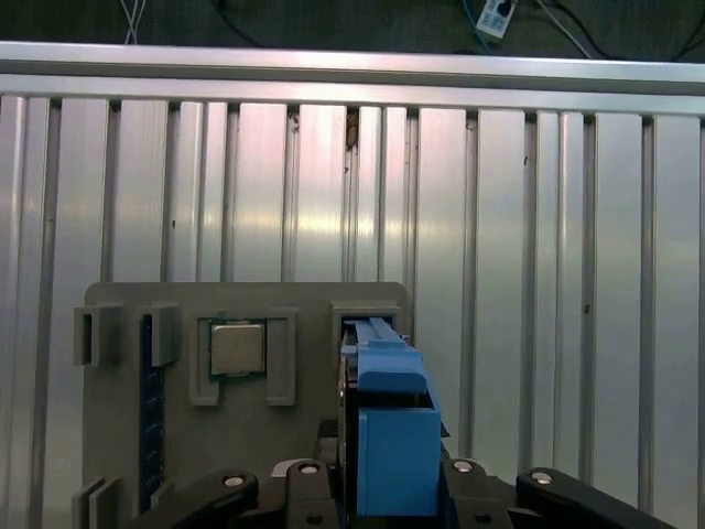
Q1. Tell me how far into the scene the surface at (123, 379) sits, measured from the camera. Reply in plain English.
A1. About 27.6 cm from the camera.

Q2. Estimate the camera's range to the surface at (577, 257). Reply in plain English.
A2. I'd say 29.1 cm.

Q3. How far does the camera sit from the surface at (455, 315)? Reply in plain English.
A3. It's 28.8 cm away.

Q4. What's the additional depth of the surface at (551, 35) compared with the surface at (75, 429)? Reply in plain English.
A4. It's 87.4 cm farther away.

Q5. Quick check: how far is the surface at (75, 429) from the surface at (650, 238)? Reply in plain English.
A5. My estimate is 40.3 cm.

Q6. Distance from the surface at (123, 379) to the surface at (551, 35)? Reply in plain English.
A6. Around 131.2 cm.

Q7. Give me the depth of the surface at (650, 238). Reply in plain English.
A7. 29.3 cm from the camera.

